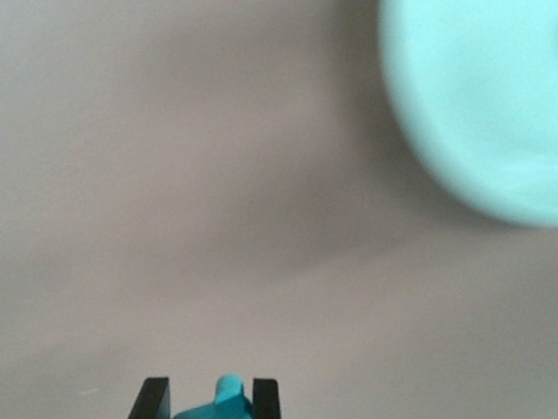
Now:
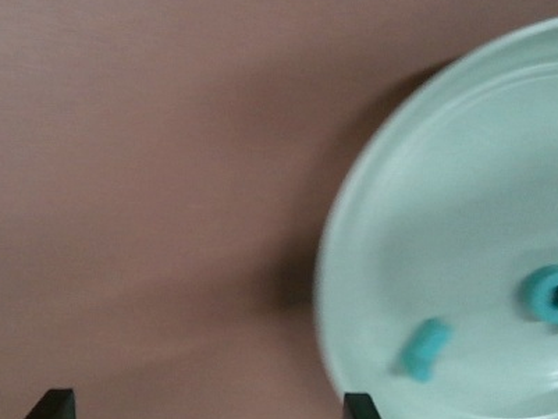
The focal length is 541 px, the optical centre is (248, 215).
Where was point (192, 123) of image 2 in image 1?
out of view
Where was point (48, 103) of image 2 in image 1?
out of view
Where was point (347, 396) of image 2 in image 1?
on the gripper
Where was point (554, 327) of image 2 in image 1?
out of view
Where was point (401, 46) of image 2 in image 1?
out of view
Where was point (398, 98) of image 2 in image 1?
out of view
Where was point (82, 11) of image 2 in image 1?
out of view
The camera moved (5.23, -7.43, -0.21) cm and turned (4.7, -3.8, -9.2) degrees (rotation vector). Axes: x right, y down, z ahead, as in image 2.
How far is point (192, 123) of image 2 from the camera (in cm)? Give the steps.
Match in image 1: out of view, so can't triangulate
Estimated depth: about 21.1 cm
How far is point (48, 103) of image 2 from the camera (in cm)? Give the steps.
Match in image 1: out of view, so can't triangulate
Estimated depth: about 20.9 cm
